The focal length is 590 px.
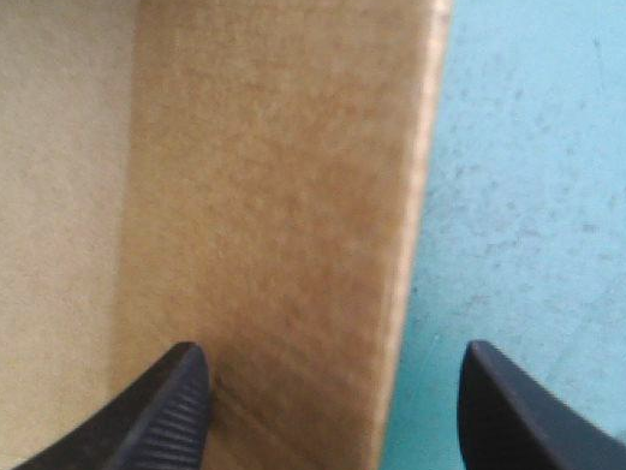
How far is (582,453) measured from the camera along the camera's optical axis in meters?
0.079

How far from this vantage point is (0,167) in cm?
24.3

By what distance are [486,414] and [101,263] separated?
0.173 metres

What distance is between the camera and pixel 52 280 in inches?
9.25

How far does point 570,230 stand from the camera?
21.9 centimetres

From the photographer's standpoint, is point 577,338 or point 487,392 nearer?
point 487,392

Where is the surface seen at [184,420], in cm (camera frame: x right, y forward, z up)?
(-2.3, 10.6, -3.3)

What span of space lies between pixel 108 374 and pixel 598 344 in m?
0.180

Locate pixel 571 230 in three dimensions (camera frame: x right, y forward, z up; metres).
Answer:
(0.095, 0.219, 0.002)

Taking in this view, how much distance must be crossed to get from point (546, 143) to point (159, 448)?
0.185 m

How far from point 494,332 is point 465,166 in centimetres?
6.3

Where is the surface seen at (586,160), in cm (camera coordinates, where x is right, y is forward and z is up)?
(10.2, 22.1, 2.8)

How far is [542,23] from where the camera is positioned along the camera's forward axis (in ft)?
0.752

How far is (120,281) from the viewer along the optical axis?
0.748ft

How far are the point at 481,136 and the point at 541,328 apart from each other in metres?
0.075

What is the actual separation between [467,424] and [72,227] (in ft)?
0.586

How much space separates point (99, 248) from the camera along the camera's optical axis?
234 mm

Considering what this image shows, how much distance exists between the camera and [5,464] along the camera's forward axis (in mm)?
227

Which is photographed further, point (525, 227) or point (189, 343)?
point (525, 227)

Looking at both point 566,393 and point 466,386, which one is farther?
point 566,393

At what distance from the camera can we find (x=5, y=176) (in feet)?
0.795
